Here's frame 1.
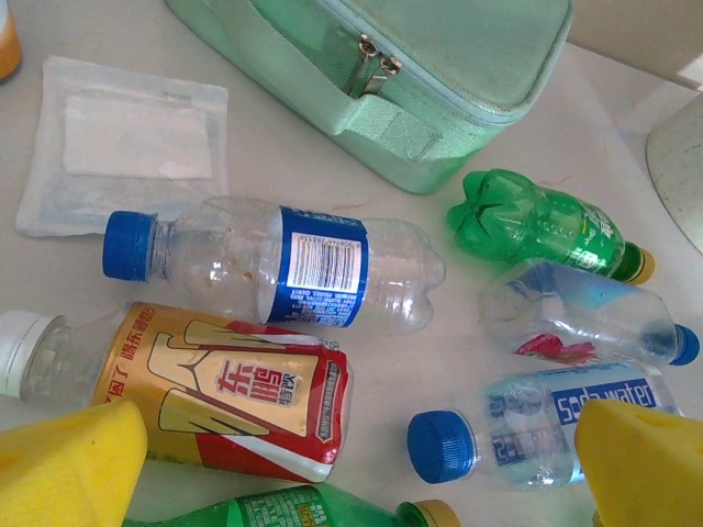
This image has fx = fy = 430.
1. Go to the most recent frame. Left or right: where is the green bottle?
Right
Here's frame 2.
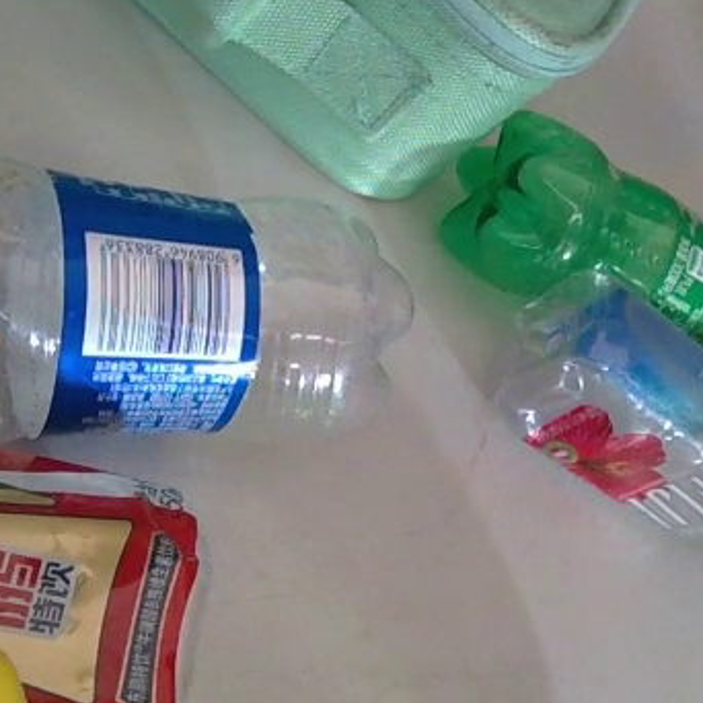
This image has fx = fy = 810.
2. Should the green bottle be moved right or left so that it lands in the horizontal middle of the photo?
Left
